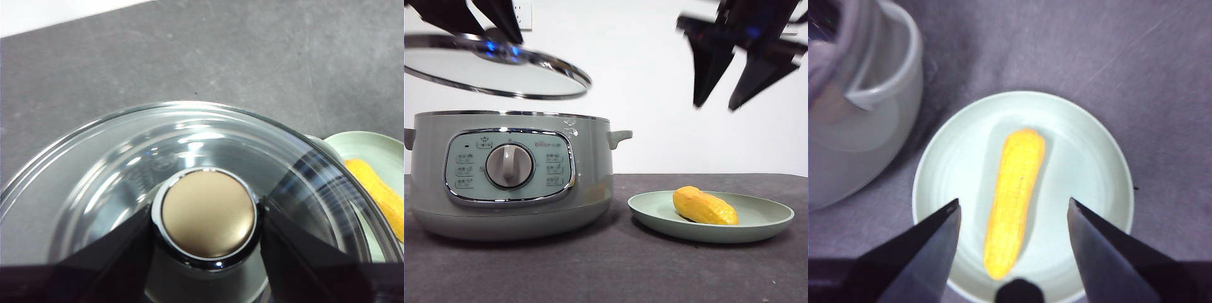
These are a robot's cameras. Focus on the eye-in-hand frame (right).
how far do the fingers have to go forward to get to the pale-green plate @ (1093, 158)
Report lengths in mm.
142 millimetres forward.
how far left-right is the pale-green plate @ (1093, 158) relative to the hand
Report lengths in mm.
Estimate: 77 millimetres to the right.
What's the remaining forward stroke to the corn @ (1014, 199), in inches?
About 3.8 inches, forward only.
